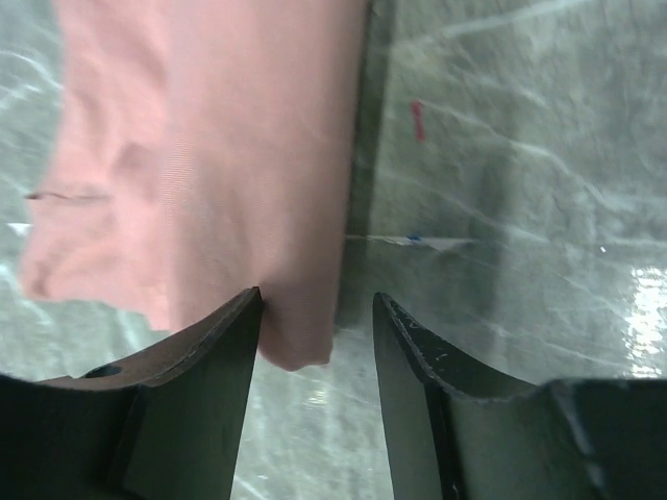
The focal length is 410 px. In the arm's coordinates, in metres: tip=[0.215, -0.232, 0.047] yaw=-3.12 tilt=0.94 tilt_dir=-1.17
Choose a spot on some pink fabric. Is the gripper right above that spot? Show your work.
Pink fabric: pixel (193, 188)
Spot straight below the gripper: (330, 297)
Gap right in the picture ≈ -0.052 m
Gap up in the picture ≈ 0.043 m
Picture right, in the arm's axes = (cos(yaw), sin(yaw)) = (cos(-3.12), sin(-3.12)) = (-1.000, -0.022)
Picture up, in the arm's axes = (-sin(yaw), cos(yaw)) = (0.022, -1.000)
Move = gap right × picture right + gap up × picture up = -0.052 × (-1.000, -0.022) + 0.043 × (0.022, -1.000) = (0.053, -0.042) m
Goal = tip + move = (0.215, -0.232) + (0.053, -0.042) = (0.268, -0.274) m
Length of the move = √(0.053² + (-0.042)²) = 0.068 m
Lined up (within 0.02 m)? 0.068 ≥ 0.02, so no
